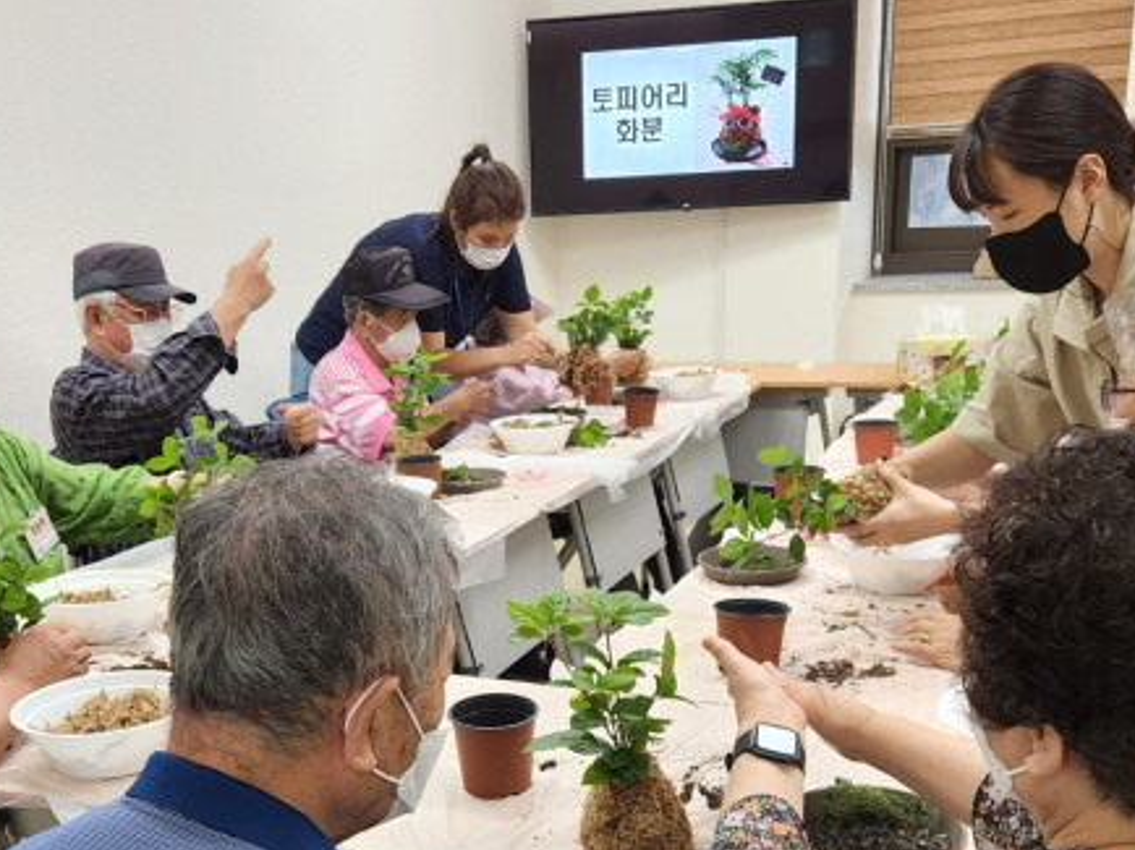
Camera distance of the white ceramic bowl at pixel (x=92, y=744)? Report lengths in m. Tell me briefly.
The white ceramic bowl at pixel (x=92, y=744) sits about 1.40 m away.
